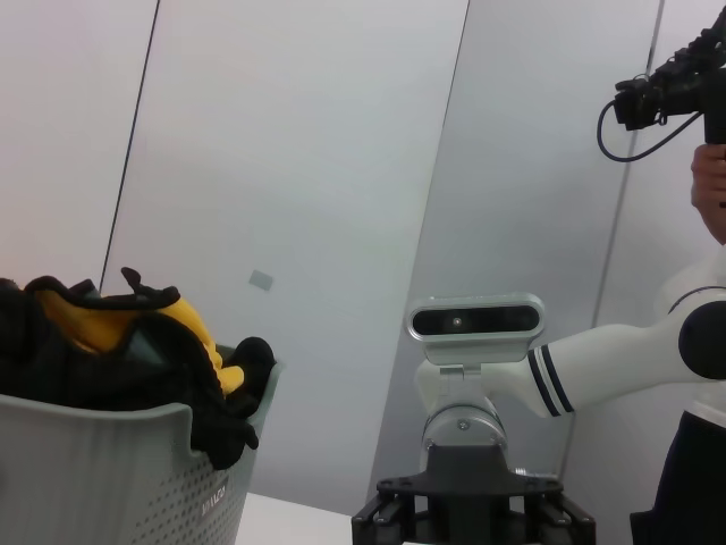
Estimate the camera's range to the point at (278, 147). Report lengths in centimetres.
89.0
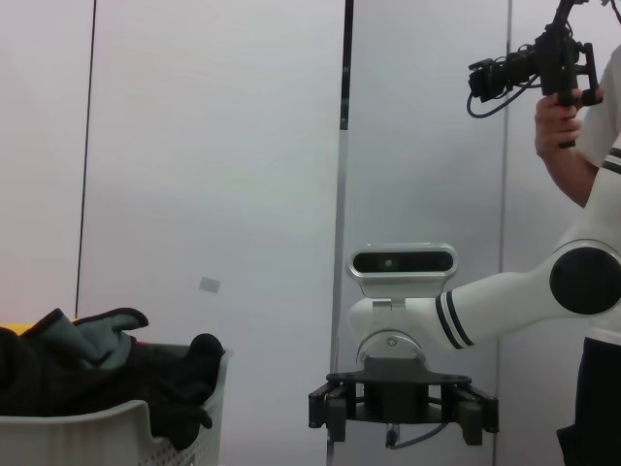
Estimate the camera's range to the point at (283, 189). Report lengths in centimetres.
93.6
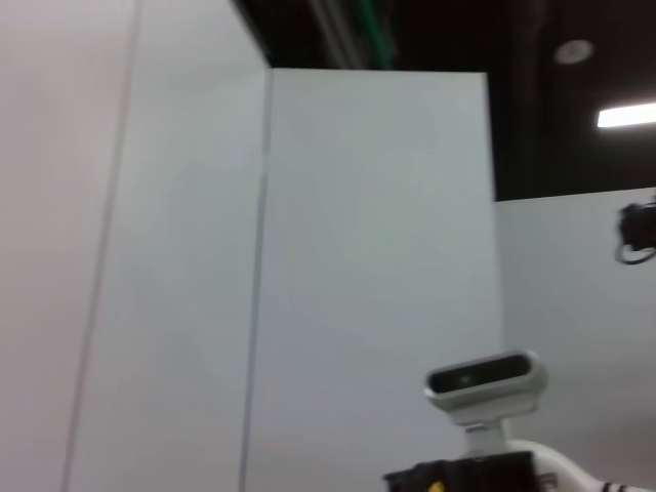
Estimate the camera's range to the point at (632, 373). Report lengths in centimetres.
136.7
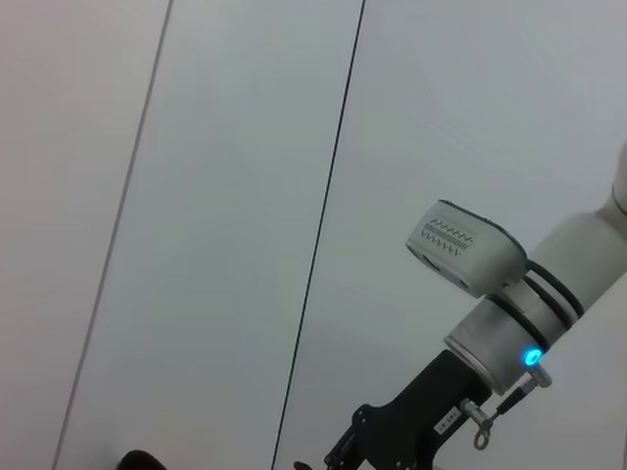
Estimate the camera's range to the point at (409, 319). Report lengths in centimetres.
94.7
